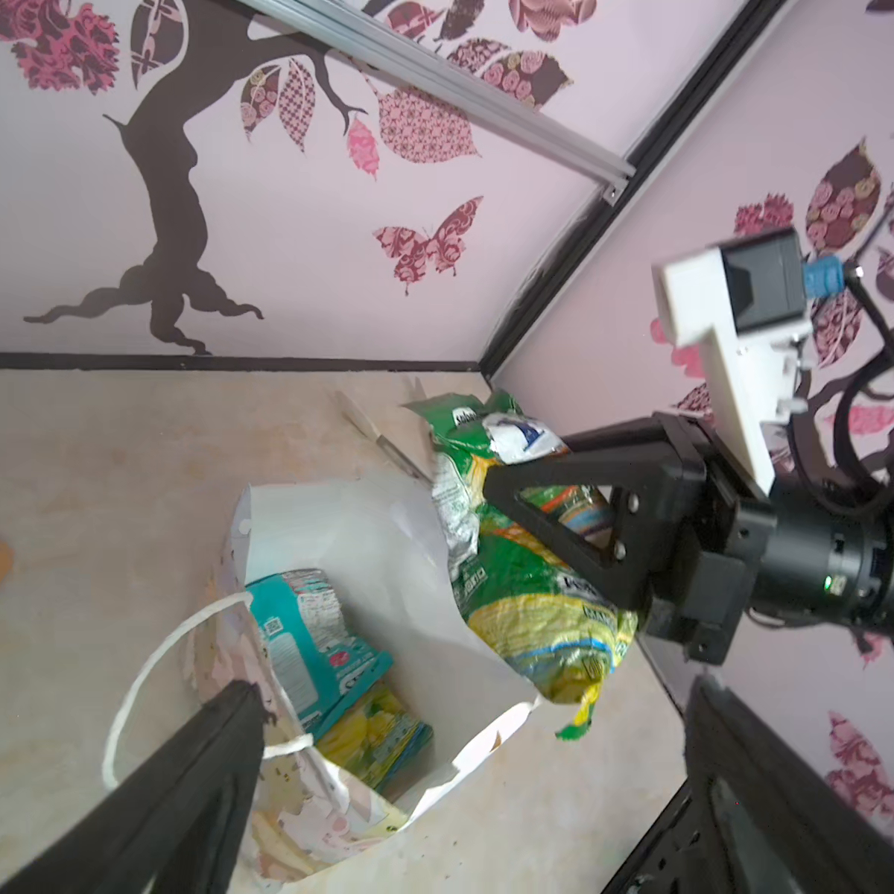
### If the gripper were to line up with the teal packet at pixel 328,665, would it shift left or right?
For the teal packet at pixel 328,665, it's left.

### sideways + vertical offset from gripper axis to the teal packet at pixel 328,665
It's 0.114 metres left and 0.271 metres down in the gripper's frame.

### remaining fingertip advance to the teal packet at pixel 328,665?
0.232 metres forward.

